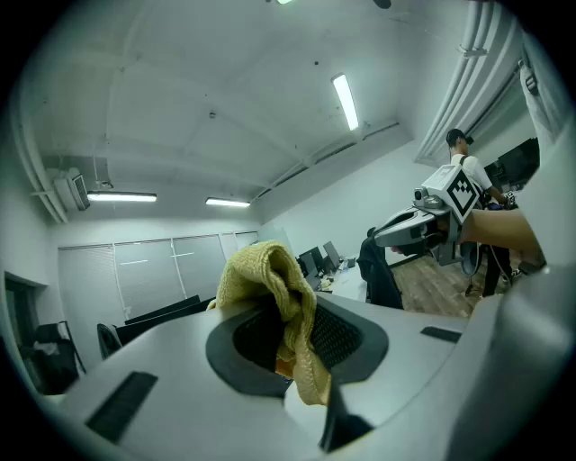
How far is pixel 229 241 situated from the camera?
3.556 metres

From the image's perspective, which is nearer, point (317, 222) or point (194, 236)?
point (194, 236)

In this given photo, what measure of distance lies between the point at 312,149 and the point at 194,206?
11.104 ft

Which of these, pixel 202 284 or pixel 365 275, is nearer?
pixel 365 275

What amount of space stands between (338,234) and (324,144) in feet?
7.882

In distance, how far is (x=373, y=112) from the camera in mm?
2173

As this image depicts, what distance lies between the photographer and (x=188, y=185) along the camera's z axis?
288.0cm

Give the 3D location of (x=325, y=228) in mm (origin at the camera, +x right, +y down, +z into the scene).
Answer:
(993, 4, 3583)

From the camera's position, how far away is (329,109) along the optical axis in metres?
2.111

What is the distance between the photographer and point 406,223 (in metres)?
0.170

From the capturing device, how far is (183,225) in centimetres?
265.4

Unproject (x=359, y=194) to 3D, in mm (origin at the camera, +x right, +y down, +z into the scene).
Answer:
(1770, -828, 3111)

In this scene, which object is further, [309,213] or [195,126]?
[309,213]

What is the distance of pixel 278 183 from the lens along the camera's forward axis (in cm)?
439.5

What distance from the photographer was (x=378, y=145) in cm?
277.0

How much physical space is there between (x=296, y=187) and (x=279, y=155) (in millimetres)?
1156

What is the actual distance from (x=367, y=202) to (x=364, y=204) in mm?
110

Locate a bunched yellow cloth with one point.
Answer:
(267, 274)
